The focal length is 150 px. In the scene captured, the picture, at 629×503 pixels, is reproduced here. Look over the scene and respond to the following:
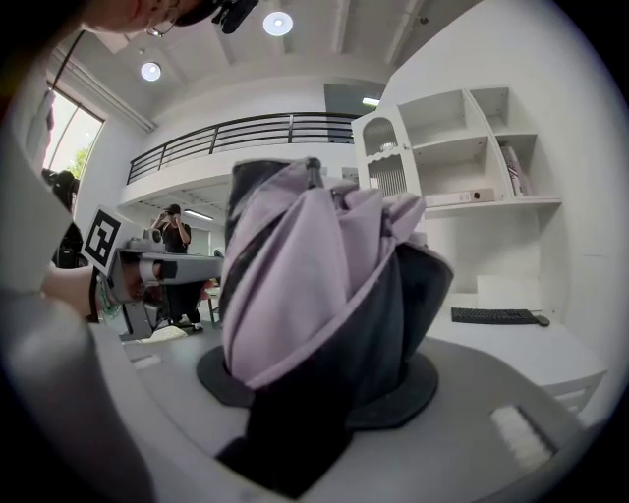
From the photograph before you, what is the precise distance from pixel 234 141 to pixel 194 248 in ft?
13.352

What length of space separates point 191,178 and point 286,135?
184.2 centimetres

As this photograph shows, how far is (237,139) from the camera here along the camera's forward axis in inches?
84.80

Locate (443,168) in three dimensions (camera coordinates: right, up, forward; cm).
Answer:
(72.4, 46.4, 63.2)

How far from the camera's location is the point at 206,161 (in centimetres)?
199.1

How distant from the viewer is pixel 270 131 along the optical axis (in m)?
2.161

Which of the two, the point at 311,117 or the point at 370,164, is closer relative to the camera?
the point at 370,164

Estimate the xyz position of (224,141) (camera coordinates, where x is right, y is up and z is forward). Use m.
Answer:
(-1.720, 2.006, 2.145)

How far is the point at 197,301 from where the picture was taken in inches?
6.43

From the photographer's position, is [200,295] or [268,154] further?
[268,154]

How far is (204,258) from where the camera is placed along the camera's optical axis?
0.149m

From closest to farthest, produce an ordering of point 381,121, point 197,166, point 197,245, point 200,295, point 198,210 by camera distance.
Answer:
point 200,295
point 381,121
point 197,166
point 198,210
point 197,245

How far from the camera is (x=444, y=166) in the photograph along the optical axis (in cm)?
62.3

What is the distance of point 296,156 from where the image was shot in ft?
6.581

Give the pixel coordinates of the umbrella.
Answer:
[315,285]

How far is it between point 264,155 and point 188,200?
2.656m

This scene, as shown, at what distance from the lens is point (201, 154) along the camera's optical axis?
2.127m

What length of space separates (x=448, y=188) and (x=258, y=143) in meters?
2.766
